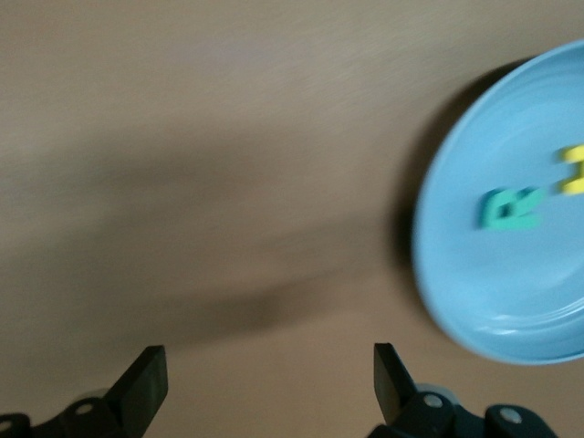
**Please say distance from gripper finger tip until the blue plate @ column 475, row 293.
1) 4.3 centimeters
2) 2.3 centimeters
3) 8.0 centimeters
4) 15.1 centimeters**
4

